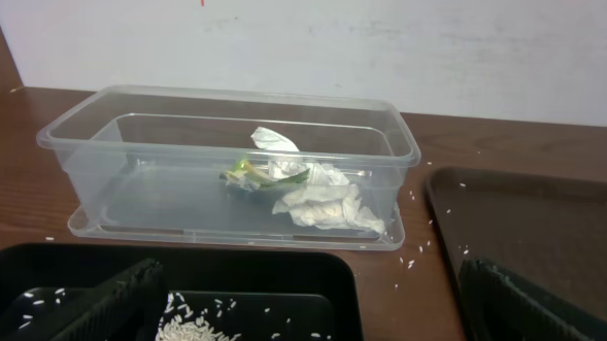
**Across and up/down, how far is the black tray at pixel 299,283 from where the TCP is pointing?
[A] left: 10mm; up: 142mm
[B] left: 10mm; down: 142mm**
B

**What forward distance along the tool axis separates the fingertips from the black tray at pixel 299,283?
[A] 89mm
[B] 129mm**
B

